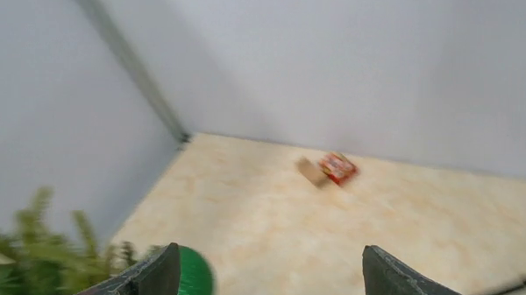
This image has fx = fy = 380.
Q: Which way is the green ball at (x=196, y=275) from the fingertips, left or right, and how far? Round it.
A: Roughly 7 centimetres left for the green ball at (x=196, y=275).
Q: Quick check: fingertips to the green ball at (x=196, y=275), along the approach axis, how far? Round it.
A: 8 centimetres from the fingertips.
